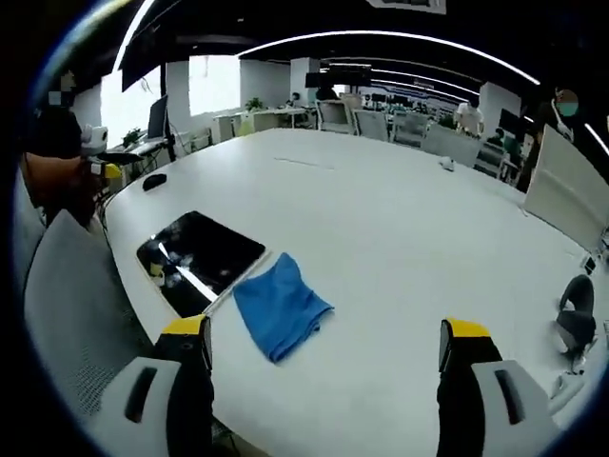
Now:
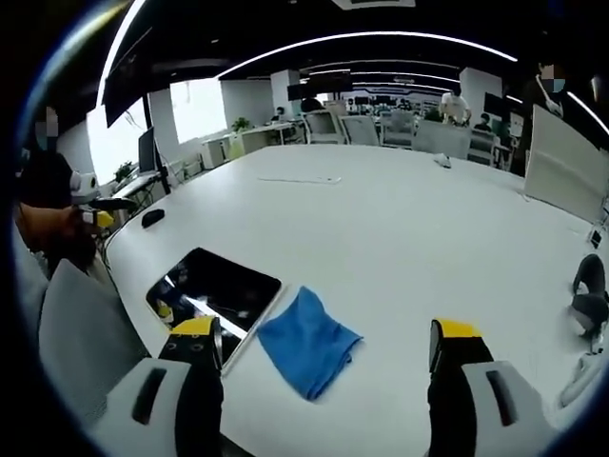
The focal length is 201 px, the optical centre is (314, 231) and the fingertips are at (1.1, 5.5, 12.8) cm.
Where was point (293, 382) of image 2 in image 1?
[259, 342]
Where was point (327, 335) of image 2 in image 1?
[300, 302]
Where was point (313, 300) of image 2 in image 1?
[291, 265]
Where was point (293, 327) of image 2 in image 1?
[268, 289]
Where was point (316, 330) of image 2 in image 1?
[290, 294]
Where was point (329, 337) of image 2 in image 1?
[302, 304]
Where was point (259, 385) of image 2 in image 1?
[226, 341]
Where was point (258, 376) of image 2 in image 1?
[227, 332]
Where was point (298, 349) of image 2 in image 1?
[269, 311]
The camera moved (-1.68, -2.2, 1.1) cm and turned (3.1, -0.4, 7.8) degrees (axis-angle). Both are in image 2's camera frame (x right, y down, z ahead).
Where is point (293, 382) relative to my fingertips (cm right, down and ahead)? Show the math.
In image 1: (259, 342)
Lens distortion: too large to triangulate
Depth ≈ 15.0 cm
Right of the camera ≈ -2.0 cm
Down from the camera ≈ 14.3 cm
From the fingertips = (right, down, depth) - fingertips = (-2.0, 14.3, 15.0) - (1.1, 5.5, 12.8) = (-3.1, 8.8, 2.2) cm
Between the fingers? no
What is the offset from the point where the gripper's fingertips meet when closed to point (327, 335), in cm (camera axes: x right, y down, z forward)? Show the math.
In image 1: (300, 302)
Lens distortion: too large to triangulate
Depth ≈ 19.1 cm
Right of the camera ≈ 1.4 cm
Down from the camera ≈ 11.0 cm
From the fingertips = (right, down, depth) - fingertips = (1.4, 11.0, 19.1) - (1.1, 5.5, 12.8) = (0.3, 5.5, 6.3) cm
Between the fingers? no
